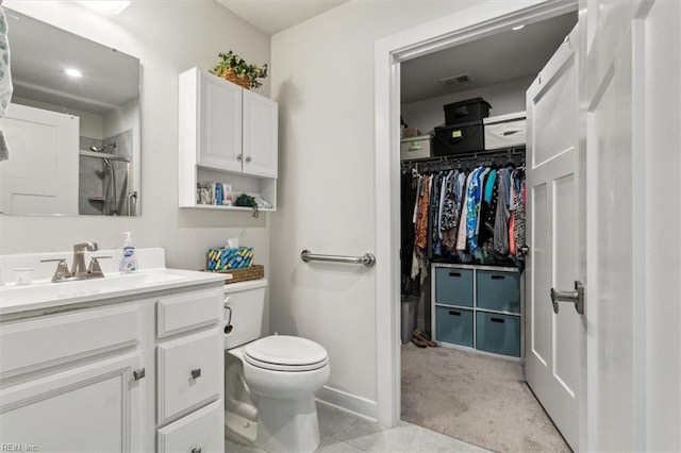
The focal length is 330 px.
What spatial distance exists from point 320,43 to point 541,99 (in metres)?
1.40

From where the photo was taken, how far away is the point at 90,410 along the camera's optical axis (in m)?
1.05

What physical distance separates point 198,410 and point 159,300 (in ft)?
1.65

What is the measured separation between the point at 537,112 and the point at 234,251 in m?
2.02

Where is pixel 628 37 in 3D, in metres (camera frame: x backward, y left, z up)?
(-0.43, -0.37, 0.25)

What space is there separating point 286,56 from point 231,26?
388mm

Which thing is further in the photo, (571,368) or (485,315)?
(485,315)

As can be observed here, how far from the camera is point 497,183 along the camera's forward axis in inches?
111

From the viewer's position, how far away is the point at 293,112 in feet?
7.44

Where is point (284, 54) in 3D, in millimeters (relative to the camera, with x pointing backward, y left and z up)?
(-2334, 391, 1203)

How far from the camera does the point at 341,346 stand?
2057mm

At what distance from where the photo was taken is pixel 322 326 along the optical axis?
2.14m

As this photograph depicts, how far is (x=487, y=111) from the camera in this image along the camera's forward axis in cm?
311

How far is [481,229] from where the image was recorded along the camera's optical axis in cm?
285

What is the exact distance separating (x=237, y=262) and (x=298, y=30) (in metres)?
1.60

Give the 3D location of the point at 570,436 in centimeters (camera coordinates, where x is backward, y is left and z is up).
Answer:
(-162, -112, -102)

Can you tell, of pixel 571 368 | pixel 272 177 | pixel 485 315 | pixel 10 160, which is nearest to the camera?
pixel 10 160

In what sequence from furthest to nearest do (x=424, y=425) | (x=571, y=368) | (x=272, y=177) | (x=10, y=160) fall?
(x=272, y=177), (x=424, y=425), (x=571, y=368), (x=10, y=160)

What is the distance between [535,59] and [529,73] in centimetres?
30

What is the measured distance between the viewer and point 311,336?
2.20 meters

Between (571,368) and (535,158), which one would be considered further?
(535,158)

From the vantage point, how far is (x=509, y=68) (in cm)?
300

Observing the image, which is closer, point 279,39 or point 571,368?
point 571,368
